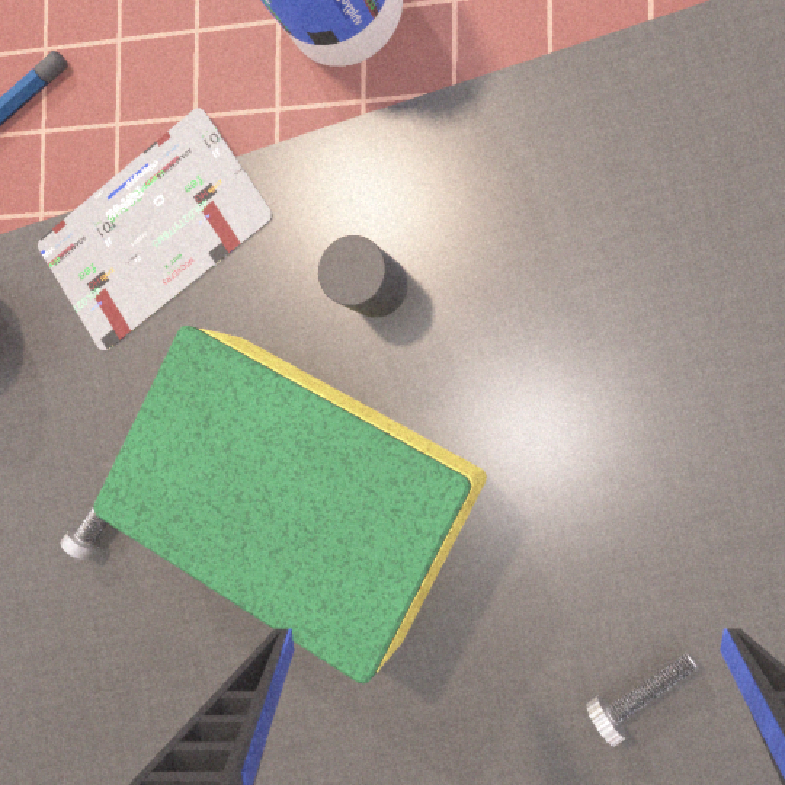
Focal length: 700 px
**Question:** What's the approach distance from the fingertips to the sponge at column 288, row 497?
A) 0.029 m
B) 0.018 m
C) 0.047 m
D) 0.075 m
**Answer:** D)

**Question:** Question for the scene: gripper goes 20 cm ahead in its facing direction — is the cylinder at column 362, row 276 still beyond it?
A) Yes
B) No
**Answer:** B)

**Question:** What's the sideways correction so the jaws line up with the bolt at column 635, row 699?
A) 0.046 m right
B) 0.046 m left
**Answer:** A)

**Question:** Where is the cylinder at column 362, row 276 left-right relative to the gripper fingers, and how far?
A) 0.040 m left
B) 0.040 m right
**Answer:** A)

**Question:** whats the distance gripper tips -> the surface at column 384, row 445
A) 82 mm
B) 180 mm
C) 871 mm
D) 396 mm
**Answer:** A)

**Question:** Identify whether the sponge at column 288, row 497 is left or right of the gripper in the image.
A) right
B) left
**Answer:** B)

